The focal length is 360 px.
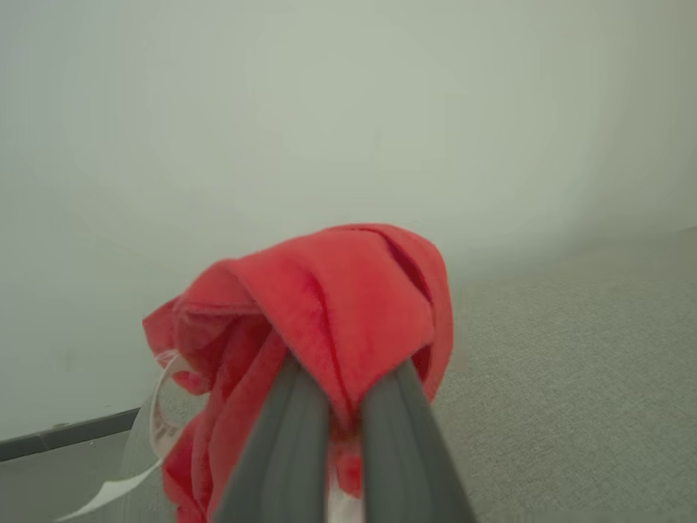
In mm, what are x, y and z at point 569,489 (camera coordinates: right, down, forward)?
(142, 145, 221)

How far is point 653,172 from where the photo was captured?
733mm

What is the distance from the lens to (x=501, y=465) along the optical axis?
0.239 meters

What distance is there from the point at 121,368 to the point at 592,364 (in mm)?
668

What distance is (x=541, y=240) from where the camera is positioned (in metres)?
0.725

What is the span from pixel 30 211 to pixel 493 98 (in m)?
0.675

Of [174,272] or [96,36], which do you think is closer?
[96,36]

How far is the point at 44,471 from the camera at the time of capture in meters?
0.614

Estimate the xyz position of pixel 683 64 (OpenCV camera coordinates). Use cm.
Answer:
(58.1, -34.2, 63.8)

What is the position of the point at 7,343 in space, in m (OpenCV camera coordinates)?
(-0.532, 0.127, 0.509)

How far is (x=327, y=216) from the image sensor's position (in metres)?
0.576

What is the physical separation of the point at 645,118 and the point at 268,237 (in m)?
0.703

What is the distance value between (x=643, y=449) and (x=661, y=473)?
0.018m

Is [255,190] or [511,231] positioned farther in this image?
[511,231]

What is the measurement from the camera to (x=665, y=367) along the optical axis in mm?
299

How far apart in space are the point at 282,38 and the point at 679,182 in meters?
0.841

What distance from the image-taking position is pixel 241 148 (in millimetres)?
498

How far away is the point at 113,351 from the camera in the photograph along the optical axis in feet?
1.861

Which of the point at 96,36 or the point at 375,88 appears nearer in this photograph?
the point at 96,36

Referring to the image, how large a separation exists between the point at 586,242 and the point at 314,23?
66.9 centimetres

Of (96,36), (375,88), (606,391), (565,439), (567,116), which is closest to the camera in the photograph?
(565,439)

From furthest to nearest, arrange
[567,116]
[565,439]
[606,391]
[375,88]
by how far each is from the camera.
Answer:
[567,116] > [375,88] > [606,391] > [565,439]

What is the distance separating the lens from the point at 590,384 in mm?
294
